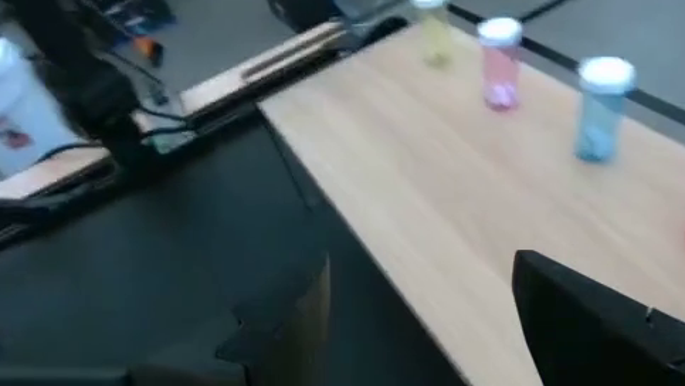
How much farther the spot at pixel (386, 244) is than the spot at pixel (565, 358) from the camera: 0.198 meters.
How much farther the spot at pixel (426, 372) is than the spot at pixel (234, 322) from the camera: 0.293 meters.
How much farther the spot at pixel (21, 165) is than the spot at pixel (413, 78) from the camera: 1.797 meters.
In this image, the depth of the spot at pixel (583, 41) is roughly 2.061 meters.
distance from the spot at pixel (565, 358) to the spot at pixel (234, 322) is roughly 0.058 meters
